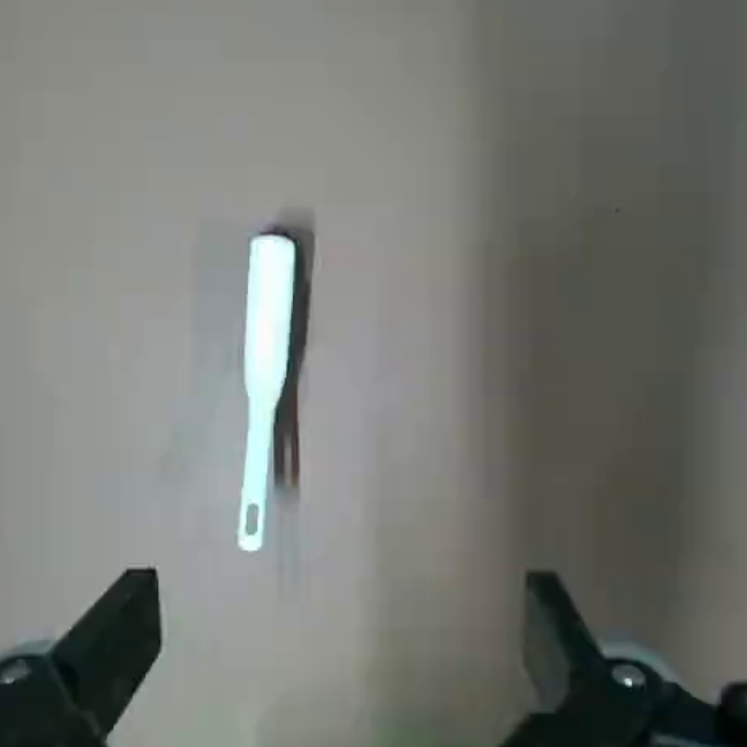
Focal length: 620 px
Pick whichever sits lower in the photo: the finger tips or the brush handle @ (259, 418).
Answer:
the finger tips
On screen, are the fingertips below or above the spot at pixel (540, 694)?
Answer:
above
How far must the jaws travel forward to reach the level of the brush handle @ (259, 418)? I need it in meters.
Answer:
0.422m
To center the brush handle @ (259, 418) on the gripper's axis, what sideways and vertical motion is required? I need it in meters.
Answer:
left by 0.110m and down by 0.039m
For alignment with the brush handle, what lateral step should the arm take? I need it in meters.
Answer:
left by 0.110m
